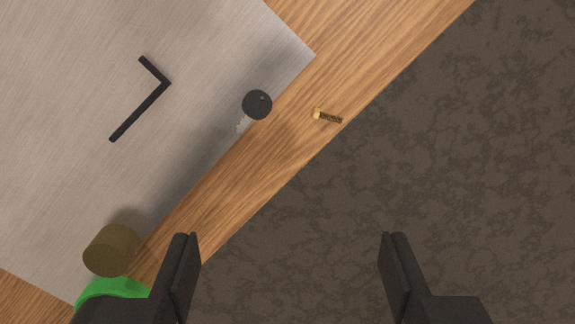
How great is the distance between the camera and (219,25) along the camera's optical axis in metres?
0.27

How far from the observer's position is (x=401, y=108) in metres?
1.16

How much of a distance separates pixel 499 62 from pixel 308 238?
92.8 centimetres

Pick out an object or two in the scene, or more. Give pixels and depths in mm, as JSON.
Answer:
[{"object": "cylinder", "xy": [111, 251], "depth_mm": 331}, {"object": "hex key", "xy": [146, 102], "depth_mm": 292}, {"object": "bolt", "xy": [325, 116], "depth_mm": 300}]

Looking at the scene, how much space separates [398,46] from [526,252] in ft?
5.11

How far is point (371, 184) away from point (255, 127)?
1.05 metres

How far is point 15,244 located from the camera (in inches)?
14.49

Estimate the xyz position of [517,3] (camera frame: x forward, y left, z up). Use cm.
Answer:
(101.5, -68.8, 47.4)

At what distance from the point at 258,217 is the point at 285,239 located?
156mm

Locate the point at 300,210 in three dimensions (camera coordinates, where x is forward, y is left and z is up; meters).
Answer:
(1.345, -0.052, -0.190)

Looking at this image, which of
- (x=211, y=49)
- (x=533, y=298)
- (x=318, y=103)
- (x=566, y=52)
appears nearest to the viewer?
(x=211, y=49)

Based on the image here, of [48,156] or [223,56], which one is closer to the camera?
[223,56]

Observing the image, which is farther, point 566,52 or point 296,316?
point 296,316

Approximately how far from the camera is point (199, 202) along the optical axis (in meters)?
0.35

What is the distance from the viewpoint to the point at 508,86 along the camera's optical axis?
3.698 ft

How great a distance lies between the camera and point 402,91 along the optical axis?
1134 mm

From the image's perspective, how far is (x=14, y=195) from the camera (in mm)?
341

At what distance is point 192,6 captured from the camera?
26.4cm
